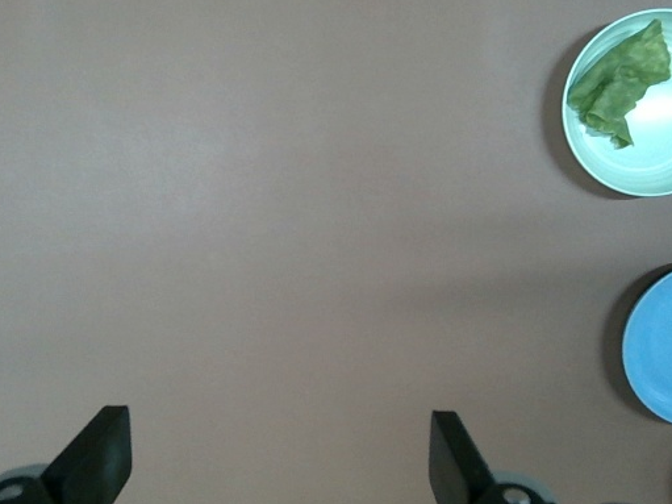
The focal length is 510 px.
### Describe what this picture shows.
A robot gripper's two dark fingers are over a plain surface, with a leafy green item on a mint plate and a blue round dish at the right edge.

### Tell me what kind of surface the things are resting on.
They are resting on a plain, smooth, greyish-brown surface.

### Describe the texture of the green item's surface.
Wrinkled and folded

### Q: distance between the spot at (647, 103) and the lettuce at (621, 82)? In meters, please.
About 0.043 m.

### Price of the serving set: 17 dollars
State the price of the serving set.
The serving set costs 17 dollars.

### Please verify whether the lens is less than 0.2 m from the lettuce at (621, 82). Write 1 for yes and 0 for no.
0

